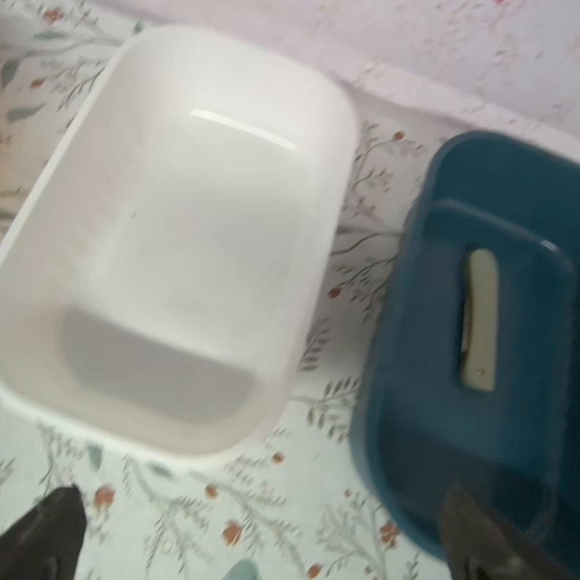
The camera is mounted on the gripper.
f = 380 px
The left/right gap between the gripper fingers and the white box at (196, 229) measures 5.2 centimetres left.
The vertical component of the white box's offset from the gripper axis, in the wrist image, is 0.4 centimetres up.
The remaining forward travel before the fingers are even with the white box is 20.8 centimetres.
